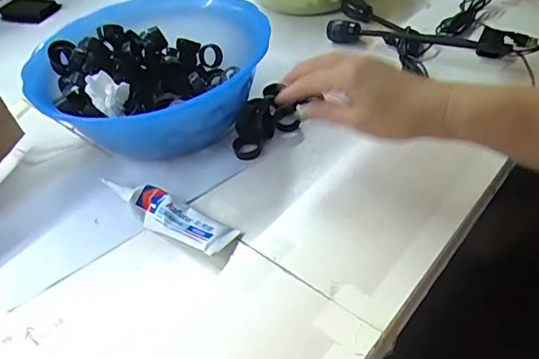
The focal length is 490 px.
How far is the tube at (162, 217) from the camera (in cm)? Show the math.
Edges: (101, 179), (226, 246)
Physical size: about 12.9 cm
Apparent size = sqrt((226 - 101)^2 + (246 - 179)^2) = 142 px
Distance from the camera = focal length * physical size / apparent size = 490 * 12.9 / 142 = 44.5 cm
